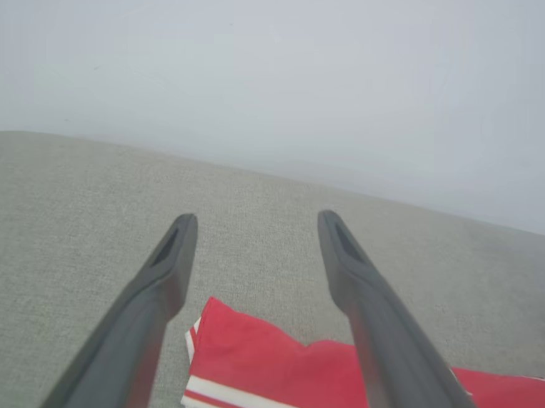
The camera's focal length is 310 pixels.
<question>What depth would a depth sensor at the camera report for the surface at 302,5?
(1) 1.019 m
(2) 0.465 m</question>
<answer>2</answer>
<question>Please report the distance between the lens and the surface at 422,243.
(1) 0.583 m
(2) 0.855 m
(3) 0.398 m</question>
<answer>3</answer>
<question>Compare the depth of the surface at 47,380 and the surface at 19,0. Which is farther?
(1) the surface at 47,380
(2) the surface at 19,0</question>
<answer>2</answer>
<question>Tell me how far into the scene the surface at 72,209 sits, measured from the camera.
(1) 0.646 m
(2) 0.303 m</question>
<answer>2</answer>
<question>The surface at 40,211 — depth?
(1) 0.413 m
(2) 0.292 m
(3) 0.206 m</question>
<answer>2</answer>
<question>How far off is the surface at 136,32 from whoever took this picture?
(1) 0.843 m
(2) 0.484 m</question>
<answer>2</answer>
<question>Estimate how far the surface at 19,0 lies from the surface at 136,32 in the physical scene.
(1) 0.183 m
(2) 0.315 m</question>
<answer>1</answer>
